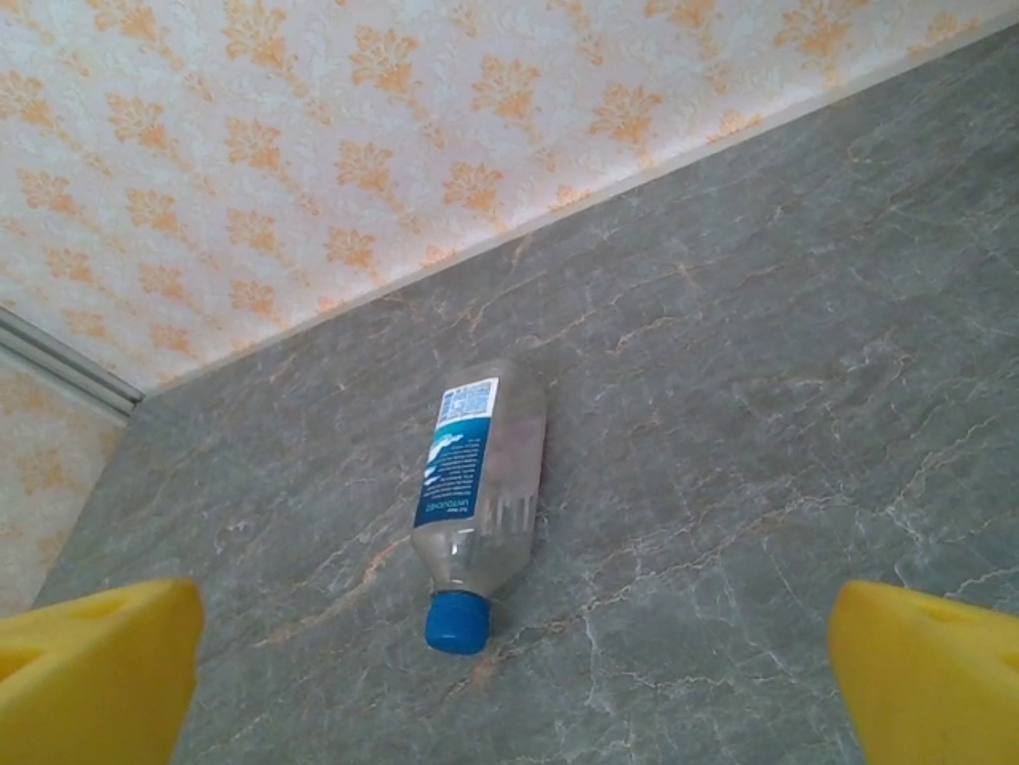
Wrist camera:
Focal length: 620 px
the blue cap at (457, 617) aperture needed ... 2.9 cm
